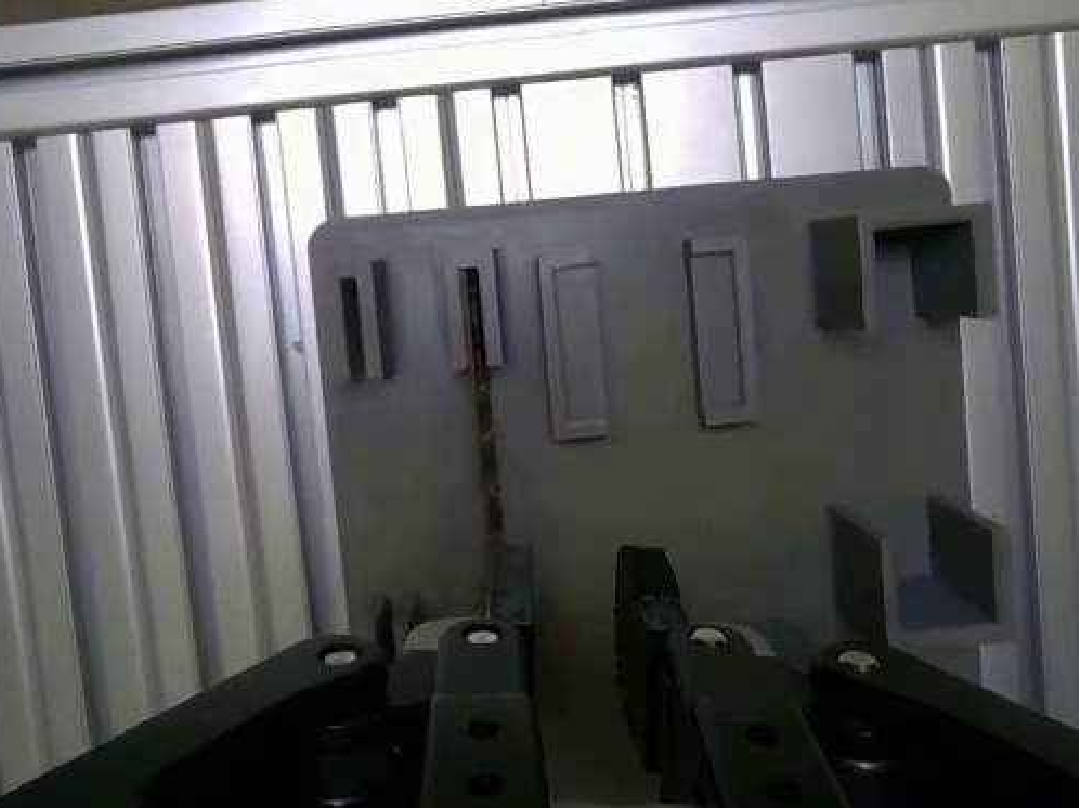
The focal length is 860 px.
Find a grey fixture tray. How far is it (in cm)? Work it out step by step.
Position in the image: (726, 362)
Endpoints: (339, 519), (964, 460)
Span in the image = √((964 − 339)² + (519 − 460)²) = 628 px
True span ≈ 20.5 cm
Depth = focal length × true span ÷ span in the image = 860 × 20.5 ÷ 628 = 28.1 cm
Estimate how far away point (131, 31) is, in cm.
27.6
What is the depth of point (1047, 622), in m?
0.286
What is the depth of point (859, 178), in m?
0.273
